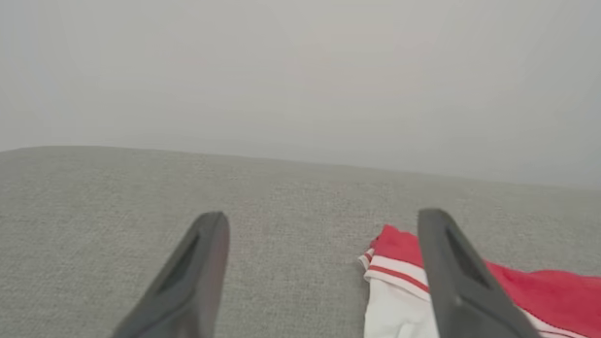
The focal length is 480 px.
Prompt: Say which is more distant from the camera: the surface at (27, 156) or the surface at (126, 140).
Response: the surface at (126, 140)

Prompt: Please report the distance between the lens and the surface at (522, 169). (Unit: centimetres) Round it. Don't use digits.
Response: sixty-four centimetres

Prompt: What's the distance from my viewpoint to the surface at (166, 132), in centimetres? Round it. Don't use digits.
Response: sixty-five centimetres

Prompt: Please tell me the depth of the surface at (275, 127) as seen from the camera. (Unit: centimetres) Round it. Don't use digits.
Response: sixty-three centimetres

Prompt: At what distance from the camera does the surface at (158, 57) appear, in centimetres? Round it. Don't use digits.
Response: sixty centimetres

Prompt: What's the camera depth reading for the surface at (581, 140), in centimetres? Round it. Don't use digits.
Response: sixty-one centimetres

Prompt: Taking depth into account, what's the distance between the surface at (27, 156) and the surface at (166, 132), in centimetres? Round it. Don't use digits.
Response: twenty centimetres

